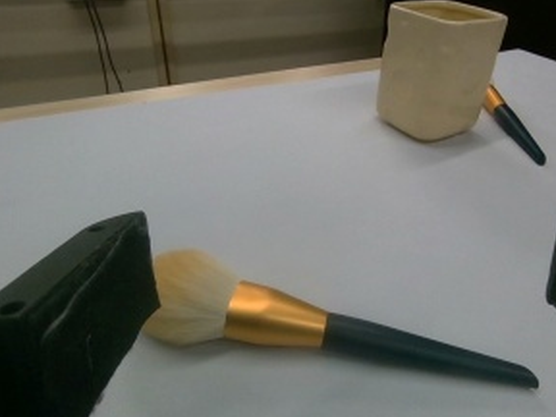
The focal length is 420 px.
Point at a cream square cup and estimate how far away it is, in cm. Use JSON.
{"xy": [439, 68], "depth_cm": 34.6}
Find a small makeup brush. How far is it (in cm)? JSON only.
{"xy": [510, 124], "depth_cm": 41.5}
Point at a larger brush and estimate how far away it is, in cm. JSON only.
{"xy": [286, 319], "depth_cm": 19.8}
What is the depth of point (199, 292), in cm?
19.4
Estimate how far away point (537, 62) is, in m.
0.622
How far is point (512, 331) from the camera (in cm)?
22.5
